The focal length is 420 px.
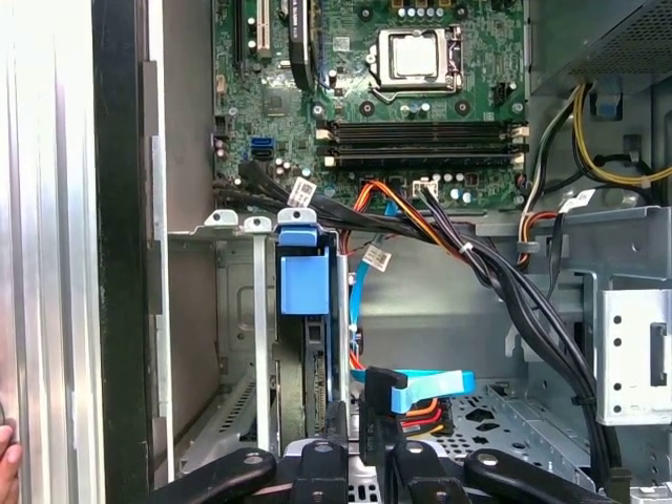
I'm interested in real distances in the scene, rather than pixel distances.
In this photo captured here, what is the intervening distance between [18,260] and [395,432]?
361 mm

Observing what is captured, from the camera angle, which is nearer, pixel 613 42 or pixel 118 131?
pixel 118 131

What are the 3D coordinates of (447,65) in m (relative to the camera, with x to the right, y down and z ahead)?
(0.087, -0.149, 0.323)

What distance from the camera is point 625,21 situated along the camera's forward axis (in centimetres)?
22.7

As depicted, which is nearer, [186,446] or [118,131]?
[118,131]

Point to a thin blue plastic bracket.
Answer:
(301, 280)

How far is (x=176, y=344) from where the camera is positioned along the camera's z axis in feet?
0.80

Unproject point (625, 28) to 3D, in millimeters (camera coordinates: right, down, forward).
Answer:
(165, -130, 235)

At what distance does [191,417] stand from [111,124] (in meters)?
0.17

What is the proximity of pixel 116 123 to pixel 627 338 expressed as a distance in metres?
0.24

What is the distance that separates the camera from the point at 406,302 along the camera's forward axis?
1.137ft

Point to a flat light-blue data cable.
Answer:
[429,385]

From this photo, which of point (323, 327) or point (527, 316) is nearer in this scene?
point (323, 327)

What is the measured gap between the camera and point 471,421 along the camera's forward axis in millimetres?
290

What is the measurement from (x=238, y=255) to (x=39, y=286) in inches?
6.78

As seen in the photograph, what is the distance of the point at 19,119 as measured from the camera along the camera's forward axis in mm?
342

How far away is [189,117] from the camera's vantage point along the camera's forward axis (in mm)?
268

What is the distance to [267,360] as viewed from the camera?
19.2 centimetres

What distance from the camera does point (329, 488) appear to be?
3.51 inches
